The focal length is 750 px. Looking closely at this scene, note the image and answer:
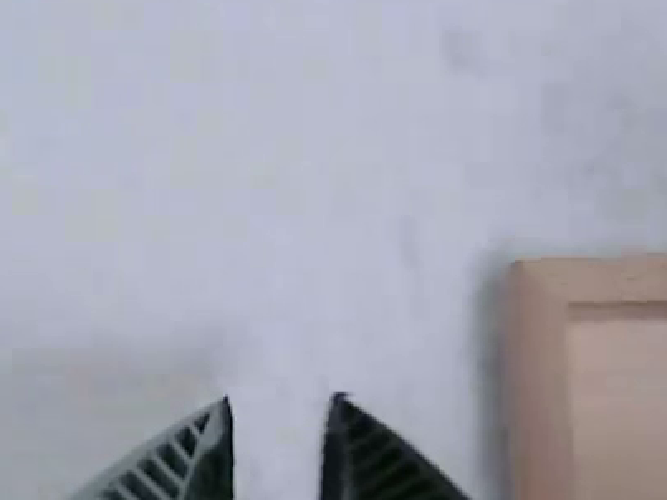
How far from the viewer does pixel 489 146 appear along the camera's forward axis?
167 mm

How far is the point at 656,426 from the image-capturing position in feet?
0.52

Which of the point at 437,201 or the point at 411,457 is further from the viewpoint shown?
the point at 437,201

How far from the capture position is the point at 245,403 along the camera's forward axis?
152mm

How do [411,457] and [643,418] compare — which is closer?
[411,457]

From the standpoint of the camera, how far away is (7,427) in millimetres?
146

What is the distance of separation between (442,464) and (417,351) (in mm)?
24

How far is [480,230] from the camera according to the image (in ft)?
0.54

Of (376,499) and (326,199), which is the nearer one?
(376,499)

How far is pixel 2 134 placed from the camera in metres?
0.16

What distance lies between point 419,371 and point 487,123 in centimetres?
5.6

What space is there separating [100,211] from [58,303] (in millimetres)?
21

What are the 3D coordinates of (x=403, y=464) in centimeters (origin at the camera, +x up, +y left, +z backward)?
(-3.0, -1.0, -10.6)

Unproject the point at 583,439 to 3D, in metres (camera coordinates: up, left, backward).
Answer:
(-0.039, -0.052, -0.158)

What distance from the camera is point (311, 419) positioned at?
6.01 inches

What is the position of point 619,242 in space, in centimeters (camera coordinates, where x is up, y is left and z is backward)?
(0.1, -6.1, -16.6)

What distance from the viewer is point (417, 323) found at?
0.520 feet

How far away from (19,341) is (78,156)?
41 millimetres

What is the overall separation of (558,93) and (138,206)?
9.4cm

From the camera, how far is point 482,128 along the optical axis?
0.17m
